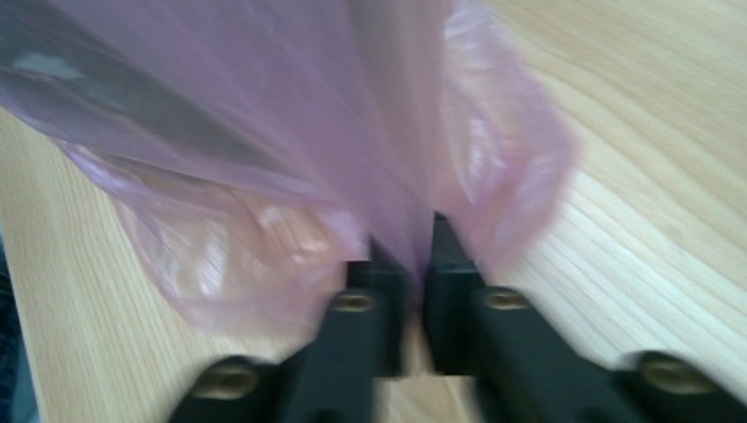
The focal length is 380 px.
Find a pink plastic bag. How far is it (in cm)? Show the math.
Location: (279, 124)
Endpoints: (80, 167), (568, 167)
Size in pixels = 568 - 80 = 488 px
True size ≈ 22.1 cm
Depth = focal length · true size / size in pixels = 380 · 22.1 / 488 = 17.2 cm
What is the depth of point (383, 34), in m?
0.17
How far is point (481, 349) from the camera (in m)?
0.07
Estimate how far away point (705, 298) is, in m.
0.13
